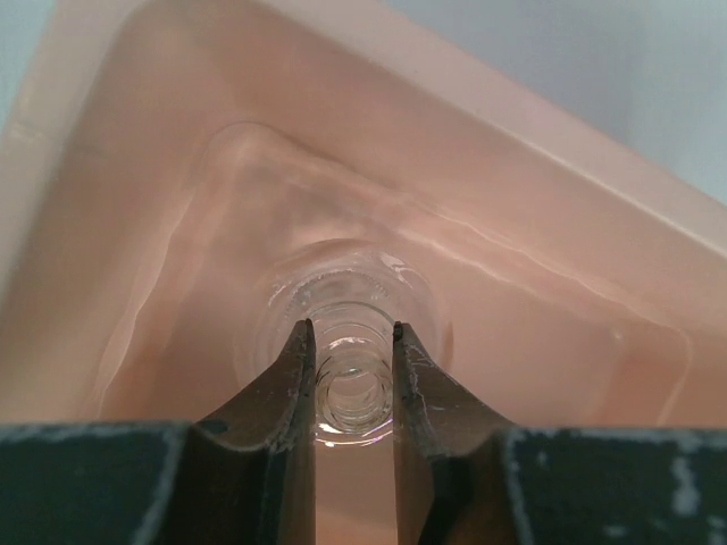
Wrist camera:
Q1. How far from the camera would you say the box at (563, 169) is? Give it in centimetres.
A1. about 11.4 centimetres

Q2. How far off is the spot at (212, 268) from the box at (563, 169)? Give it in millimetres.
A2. about 173 millimetres

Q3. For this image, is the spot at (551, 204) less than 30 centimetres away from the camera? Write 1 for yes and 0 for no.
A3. 1

